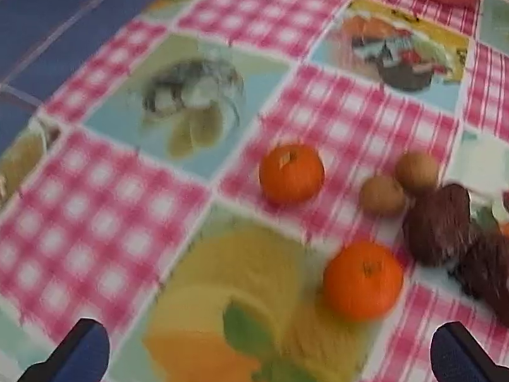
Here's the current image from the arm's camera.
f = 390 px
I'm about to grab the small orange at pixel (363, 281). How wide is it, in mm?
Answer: That'd be about 38 millimetres.
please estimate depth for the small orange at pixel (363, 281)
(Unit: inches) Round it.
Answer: Somewhere near 7 inches.
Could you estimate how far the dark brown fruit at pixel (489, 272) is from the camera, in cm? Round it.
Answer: Somewhere near 17 centimetres.
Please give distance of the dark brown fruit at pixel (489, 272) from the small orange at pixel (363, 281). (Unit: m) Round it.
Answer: Straight line: 0.07 metres.
